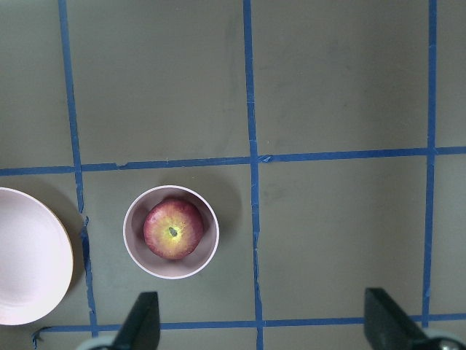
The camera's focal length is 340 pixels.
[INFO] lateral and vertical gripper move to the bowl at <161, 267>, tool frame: 10.9 centimeters to the left and 8.9 centimeters down
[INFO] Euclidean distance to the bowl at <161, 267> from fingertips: 30.1 centimeters
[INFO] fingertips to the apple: 25.8 centimeters
